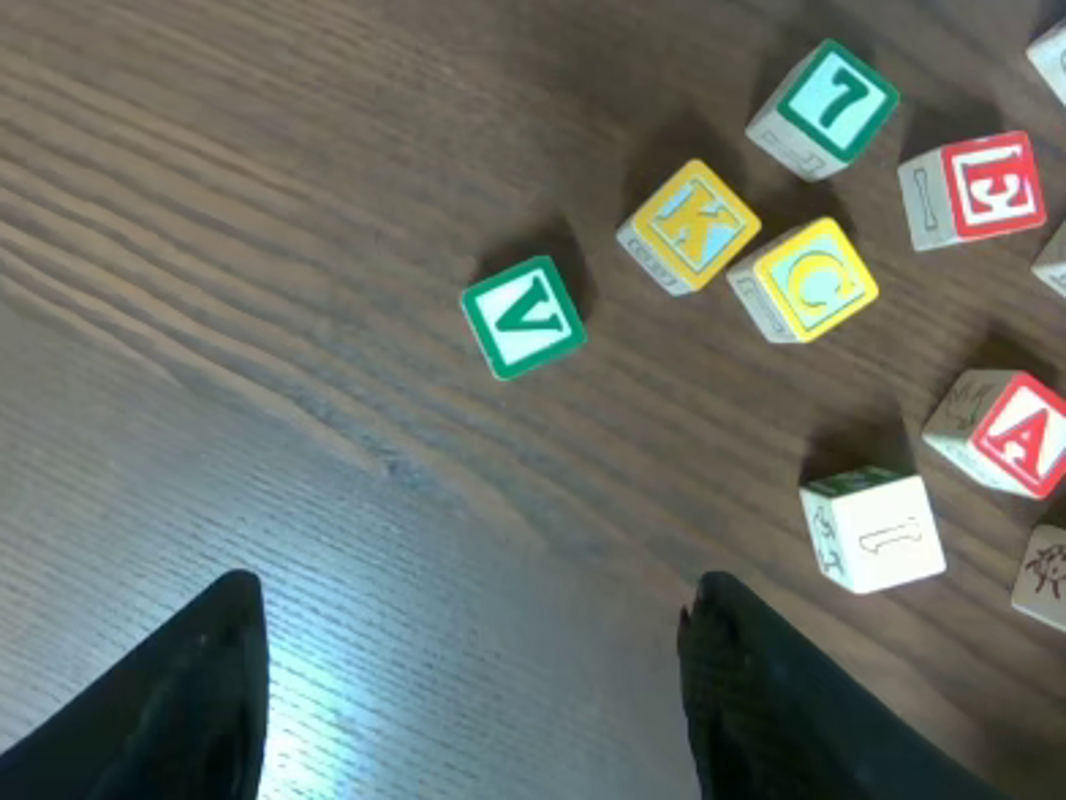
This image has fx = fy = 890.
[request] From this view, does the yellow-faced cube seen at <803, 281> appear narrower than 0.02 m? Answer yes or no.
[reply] No
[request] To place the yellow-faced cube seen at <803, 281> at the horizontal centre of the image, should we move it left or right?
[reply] left
